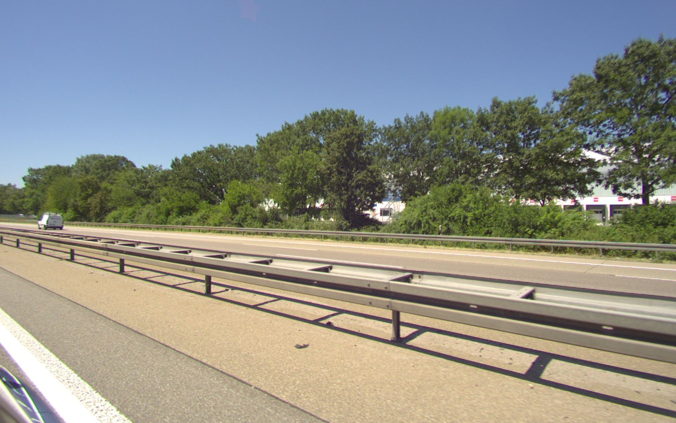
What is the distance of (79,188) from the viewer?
7247 centimetres

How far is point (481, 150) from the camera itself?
3646 cm

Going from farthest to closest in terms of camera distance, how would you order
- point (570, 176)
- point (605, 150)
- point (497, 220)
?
point (570, 176), point (605, 150), point (497, 220)

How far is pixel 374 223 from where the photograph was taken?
32.4 meters

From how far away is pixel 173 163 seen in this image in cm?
6566

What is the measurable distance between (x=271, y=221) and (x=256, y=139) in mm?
21418

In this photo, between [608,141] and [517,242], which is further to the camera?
[608,141]

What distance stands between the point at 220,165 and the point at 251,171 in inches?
211

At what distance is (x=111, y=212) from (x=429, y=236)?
63844 millimetres

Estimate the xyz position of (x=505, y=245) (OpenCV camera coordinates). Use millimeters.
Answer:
(9878, 1963, 22660)

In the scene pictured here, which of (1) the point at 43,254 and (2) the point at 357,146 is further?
(2) the point at 357,146

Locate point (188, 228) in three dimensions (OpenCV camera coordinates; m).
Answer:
(-19.37, 2.08, 48.51)

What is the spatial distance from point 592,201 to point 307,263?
8622 centimetres

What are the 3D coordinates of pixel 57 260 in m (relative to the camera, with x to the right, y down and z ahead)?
(-9.38, 1.58, 12.47)

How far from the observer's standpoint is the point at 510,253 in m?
20.0

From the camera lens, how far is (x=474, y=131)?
3542 centimetres

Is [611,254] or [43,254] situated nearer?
[43,254]

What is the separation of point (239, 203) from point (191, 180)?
97.5 ft

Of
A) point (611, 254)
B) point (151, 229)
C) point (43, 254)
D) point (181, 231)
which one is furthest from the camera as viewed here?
point (151, 229)

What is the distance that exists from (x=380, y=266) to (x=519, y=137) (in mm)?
27746

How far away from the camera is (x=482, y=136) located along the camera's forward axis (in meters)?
35.3

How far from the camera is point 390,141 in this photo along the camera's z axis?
41.3m

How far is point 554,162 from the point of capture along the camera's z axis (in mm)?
37389
